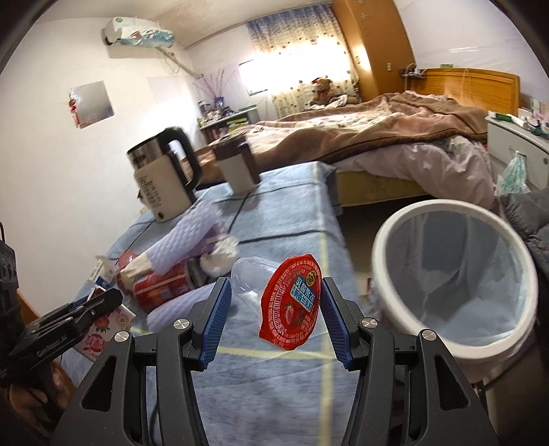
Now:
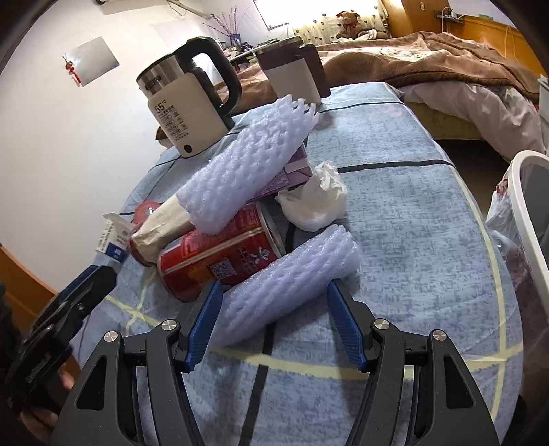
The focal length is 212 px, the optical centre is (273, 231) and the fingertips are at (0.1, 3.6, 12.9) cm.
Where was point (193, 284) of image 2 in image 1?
[150, 301]
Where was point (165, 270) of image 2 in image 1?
[137, 291]
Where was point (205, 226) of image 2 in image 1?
[158, 270]
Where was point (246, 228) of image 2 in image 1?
[177, 273]
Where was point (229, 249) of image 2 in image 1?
[169, 284]
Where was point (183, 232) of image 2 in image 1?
[148, 273]
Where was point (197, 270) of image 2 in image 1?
[154, 293]
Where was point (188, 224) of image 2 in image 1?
[150, 268]
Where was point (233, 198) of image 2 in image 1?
[171, 257]
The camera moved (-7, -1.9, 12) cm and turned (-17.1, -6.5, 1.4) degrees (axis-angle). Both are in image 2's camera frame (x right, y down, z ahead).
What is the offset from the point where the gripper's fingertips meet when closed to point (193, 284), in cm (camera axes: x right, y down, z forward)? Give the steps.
Same point in image 1: (150, 301)
Lens distortion: too large to triangulate
Estimated depth ≈ 13.0 cm
Right of the camera ≈ -5.3 cm
Down from the camera ≈ 3.5 cm
From the fingertips = (right, down, depth) - fingertips = (-5.3, 3.5, 13.0) - (0.1, 3.6, 12.9) = (-5.4, -0.1, 0.1) cm
Is that point where the fingertips would close? no
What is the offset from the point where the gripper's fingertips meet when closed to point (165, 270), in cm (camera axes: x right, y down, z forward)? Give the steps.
Same point in image 1: (137, 291)
Lens distortion: too large to triangulate
Estimated depth ≈ 13.1 cm
Right of the camera ≈ -7.4 cm
Down from the camera ≈ 2.7 cm
From the fingertips = (right, down, depth) - fingertips = (-7.4, 2.7, 13.1) - (0.1, 3.6, 12.9) = (-7.5, -0.9, 0.2) cm
Is that point where the fingertips would close? no
